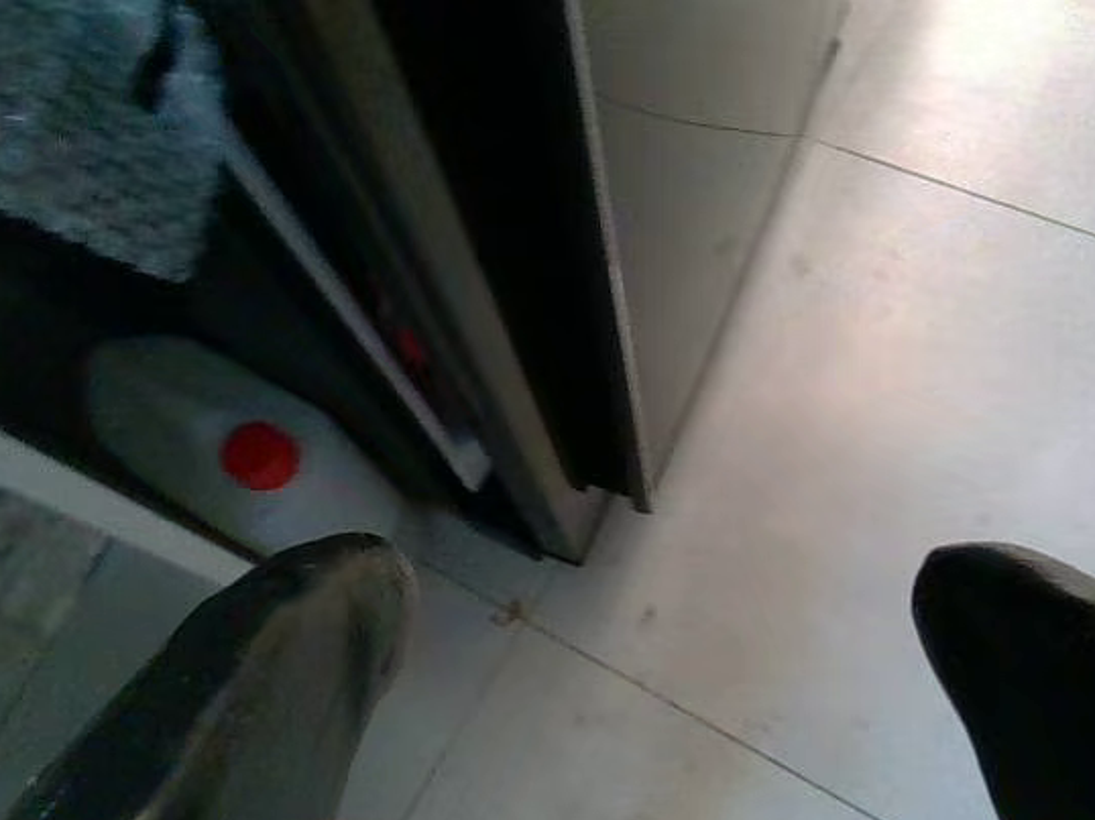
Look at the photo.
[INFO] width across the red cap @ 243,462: 45 millimeters
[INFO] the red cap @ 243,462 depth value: 497 millimeters
